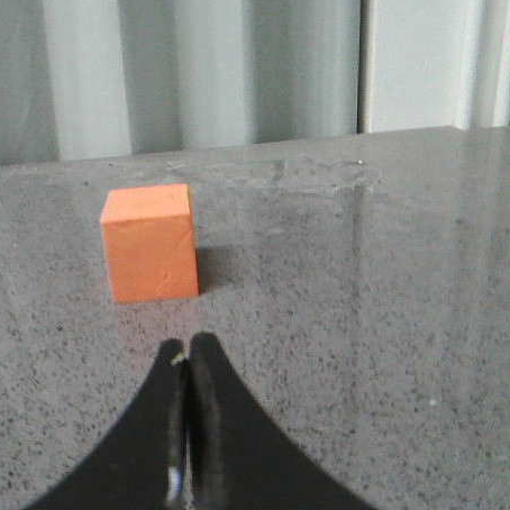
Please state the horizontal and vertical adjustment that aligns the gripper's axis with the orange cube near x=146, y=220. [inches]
Left: 1.2 in, down: 2.0 in

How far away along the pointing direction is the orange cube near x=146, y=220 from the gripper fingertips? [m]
0.240 m

